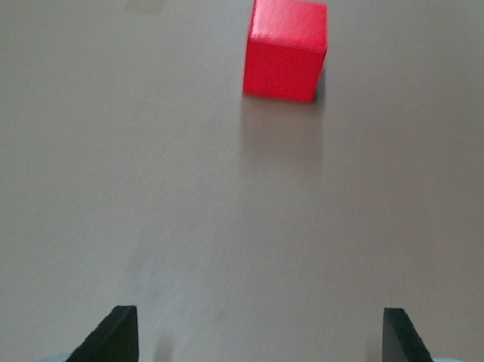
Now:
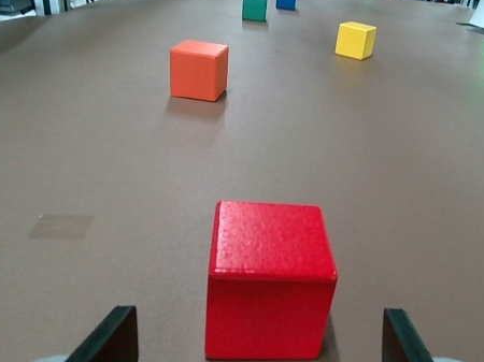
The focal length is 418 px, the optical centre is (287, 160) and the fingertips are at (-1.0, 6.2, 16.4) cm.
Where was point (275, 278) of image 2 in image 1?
[287, 45]
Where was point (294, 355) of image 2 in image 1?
[296, 98]
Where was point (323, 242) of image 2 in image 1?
[323, 27]
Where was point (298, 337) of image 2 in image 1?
[299, 86]
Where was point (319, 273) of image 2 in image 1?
[316, 45]
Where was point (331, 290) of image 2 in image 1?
[322, 58]
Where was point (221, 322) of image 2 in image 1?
[253, 69]
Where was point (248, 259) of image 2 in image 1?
[272, 32]
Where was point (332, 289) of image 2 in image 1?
[323, 57]
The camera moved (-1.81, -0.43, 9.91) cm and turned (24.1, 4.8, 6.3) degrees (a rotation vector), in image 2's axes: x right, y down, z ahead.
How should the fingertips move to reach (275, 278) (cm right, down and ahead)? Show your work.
Match in image 1: (287, 45)
Lens distortion: small
Corrected for the turn = (287, 45) rotated by (-24.1, -4.8, -6.3) degrees = (249, 226)
Shift in y = 226 - 278 = -52 px
Pixels from centre = 226 - 160 = 66 px
Depth = (focal length * move down - pixels from centre * move ahead) / shift = (418 * (-0.43) - 66 * 9.91) / (-52) = (-179.74 - 654.06) / (-52) = -833.8 / (-52) = 16.0 cm
Right of the camera = (x - centre x) * depth / focal length = (275 - 287) * 16.0 / 418 = -0.5 cm
Down from the camera = (y - centre y) * depth / focal length = (278 - 160) * 16.0 / 418 = 4.5 cm
Offset = (right, down, depth) - fingertips = (-0.5, 4.5, 16.0) - (-1.0, 6.2, 16.4) = (0.5, -1.7, -0.4) cm
Between the fingers? maybe
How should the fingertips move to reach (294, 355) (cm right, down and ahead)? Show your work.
Match in image 1: (296, 98)
Lens distortion: small
Corrected for the turn = (296, 98) rotated by (-24.1, -4.8, -6.3) degrees = (263, 278)
Shift in y = 278 - 355 = -77 px
Pixels from centre = 278 - 160 = 118 px
Depth = (focal length * move down - pixels from centre * move ahead) / shift = (418 * (-0.43) - 118 * 9.91) / (-77) = (-179.74 - 1169.38) / (-77) = -1349.12 / (-77) = 17.5 cm
Right of the camera = (x - centre x) * depth / focal length = (294 - 287) * 17.5 / 418 = 0.3 cm
Down from the camera = (y - centre y) * depth / focal length = (355 - 160) * 17.5 / 418 = 8.2 cm
Offset = (right, down, depth) - fingertips = (0.3, 8.2, 17.5) - (-1.0, 6.2, 16.4) = (1.3, 2.0, 1.1) cm
Between the fingers? no
